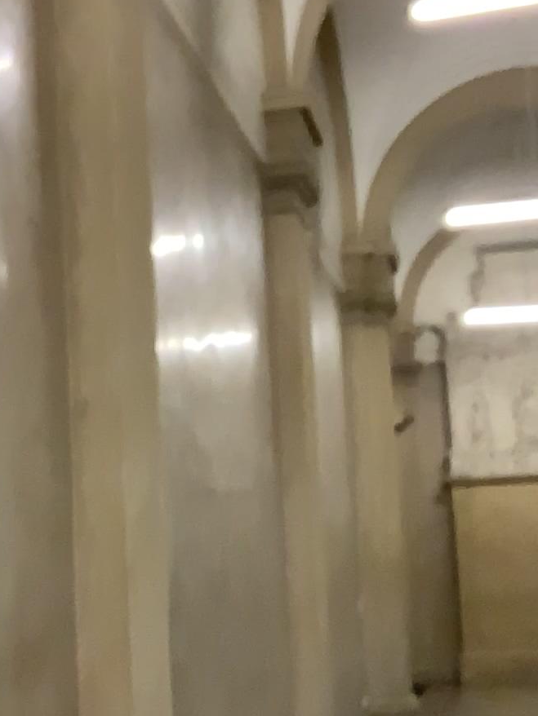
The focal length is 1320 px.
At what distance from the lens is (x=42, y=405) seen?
4.13m

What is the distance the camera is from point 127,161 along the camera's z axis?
4.65 meters

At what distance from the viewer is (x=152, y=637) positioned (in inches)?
179

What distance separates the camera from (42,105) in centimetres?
437

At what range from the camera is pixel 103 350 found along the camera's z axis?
4452 mm

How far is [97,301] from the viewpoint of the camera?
4459 mm

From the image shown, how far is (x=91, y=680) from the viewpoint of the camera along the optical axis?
4264mm
